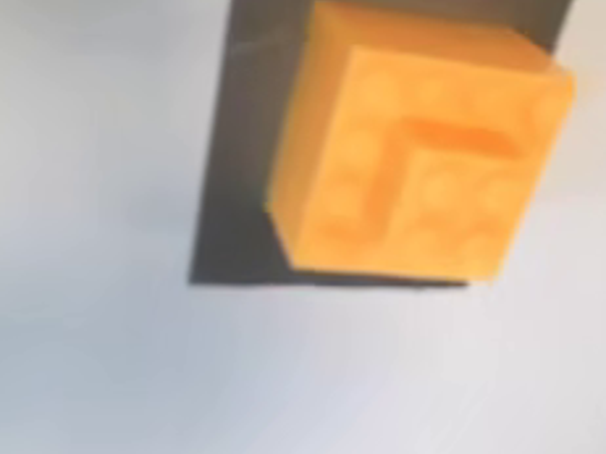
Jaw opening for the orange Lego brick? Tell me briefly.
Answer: I'd estimate 3 centimeters.
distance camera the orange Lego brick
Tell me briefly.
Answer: It's 11 centimeters away.
